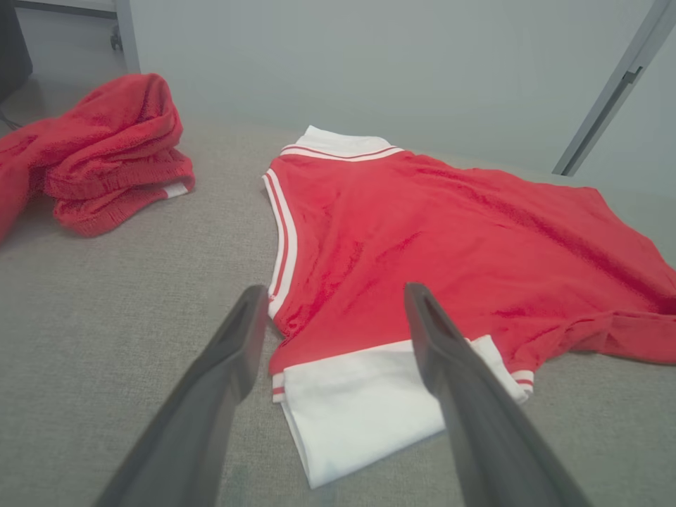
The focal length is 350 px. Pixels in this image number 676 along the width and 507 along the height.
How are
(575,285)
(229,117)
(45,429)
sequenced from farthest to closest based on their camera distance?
(229,117)
(575,285)
(45,429)

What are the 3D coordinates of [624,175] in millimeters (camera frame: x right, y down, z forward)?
(729, -200, 859)

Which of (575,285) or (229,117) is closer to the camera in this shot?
(575,285)

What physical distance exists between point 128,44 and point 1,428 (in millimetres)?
764

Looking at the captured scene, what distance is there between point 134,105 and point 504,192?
0.38m

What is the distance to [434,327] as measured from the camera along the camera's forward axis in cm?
8.4

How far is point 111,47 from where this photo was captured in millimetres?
1963

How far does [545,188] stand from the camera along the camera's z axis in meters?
0.45

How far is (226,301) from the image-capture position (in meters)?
0.24

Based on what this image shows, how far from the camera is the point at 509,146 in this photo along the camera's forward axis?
32.22 inches

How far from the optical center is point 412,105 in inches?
29.98

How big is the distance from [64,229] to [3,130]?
1.26m

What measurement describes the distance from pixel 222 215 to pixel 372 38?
564 millimetres

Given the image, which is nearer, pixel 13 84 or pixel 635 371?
pixel 635 371

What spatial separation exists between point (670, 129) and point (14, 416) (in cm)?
118.8

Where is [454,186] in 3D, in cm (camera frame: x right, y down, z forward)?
(13.1, -7.6, 39.2)

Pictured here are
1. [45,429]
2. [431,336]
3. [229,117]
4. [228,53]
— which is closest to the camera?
[431,336]

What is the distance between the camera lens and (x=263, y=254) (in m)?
0.27

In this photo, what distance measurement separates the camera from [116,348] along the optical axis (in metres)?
0.20

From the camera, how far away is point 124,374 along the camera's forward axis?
196 mm

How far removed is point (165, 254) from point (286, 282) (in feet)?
0.31

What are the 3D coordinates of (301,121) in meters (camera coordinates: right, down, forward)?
(-0.081, -0.295, 0.786)

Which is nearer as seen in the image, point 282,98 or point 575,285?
point 575,285
